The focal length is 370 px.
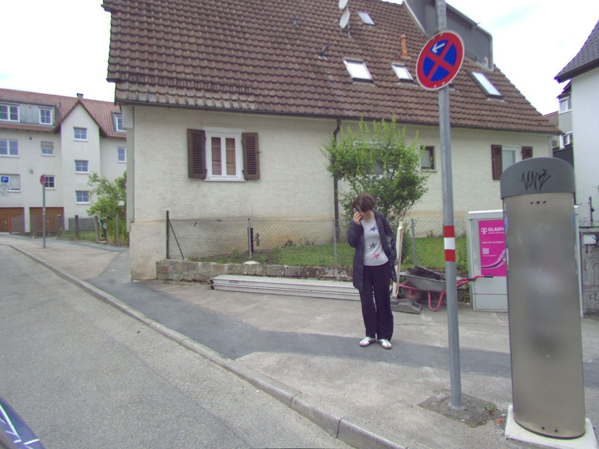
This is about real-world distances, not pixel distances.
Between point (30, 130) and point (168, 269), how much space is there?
31247 millimetres

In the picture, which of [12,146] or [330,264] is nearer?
[330,264]

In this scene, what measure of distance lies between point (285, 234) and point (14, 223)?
30.9 metres

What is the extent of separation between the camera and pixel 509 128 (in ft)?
38.8

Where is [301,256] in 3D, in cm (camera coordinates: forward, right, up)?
(766, 5, -64)

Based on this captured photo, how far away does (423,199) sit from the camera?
23.9 feet

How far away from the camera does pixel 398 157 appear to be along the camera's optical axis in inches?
291

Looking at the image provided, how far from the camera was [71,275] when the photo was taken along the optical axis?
344 inches

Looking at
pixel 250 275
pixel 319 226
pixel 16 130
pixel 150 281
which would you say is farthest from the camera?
pixel 16 130

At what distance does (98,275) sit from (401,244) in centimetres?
735

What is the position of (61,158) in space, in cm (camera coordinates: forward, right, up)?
(3192, -2040, 548)

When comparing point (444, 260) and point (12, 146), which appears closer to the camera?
point (444, 260)

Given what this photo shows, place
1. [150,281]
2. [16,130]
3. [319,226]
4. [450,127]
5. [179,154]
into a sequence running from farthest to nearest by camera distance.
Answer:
1. [16,130]
2. [319,226]
3. [179,154]
4. [150,281]
5. [450,127]

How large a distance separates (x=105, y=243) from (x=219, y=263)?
11.0 meters

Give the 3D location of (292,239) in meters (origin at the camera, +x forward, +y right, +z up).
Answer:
(9.37, -0.19, -0.36)

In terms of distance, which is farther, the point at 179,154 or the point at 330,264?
the point at 179,154

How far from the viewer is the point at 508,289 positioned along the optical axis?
5477 mm

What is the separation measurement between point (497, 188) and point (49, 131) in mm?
33850

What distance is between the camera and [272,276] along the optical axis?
7.15m

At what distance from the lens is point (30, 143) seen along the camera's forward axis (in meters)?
30.8

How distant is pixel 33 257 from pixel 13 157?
23549mm

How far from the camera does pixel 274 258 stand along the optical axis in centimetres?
778

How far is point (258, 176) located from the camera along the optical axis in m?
9.10
